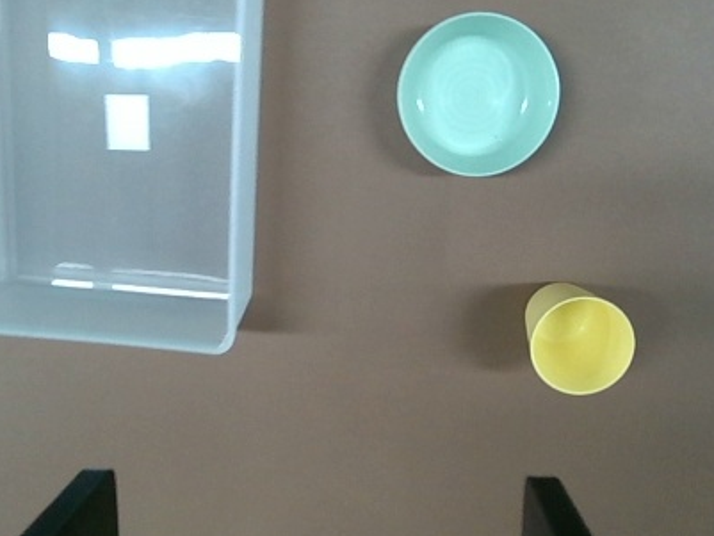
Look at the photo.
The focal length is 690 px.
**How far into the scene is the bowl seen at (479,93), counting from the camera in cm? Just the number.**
55.2

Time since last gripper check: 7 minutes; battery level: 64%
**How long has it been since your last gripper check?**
7 minutes

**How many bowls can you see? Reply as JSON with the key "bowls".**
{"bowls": 1}

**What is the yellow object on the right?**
A yellow cup

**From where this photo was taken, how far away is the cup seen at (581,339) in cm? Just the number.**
57.7

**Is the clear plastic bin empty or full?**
Empty

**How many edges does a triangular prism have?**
A triangular prism has nine edges.

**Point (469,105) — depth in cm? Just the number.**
55.5

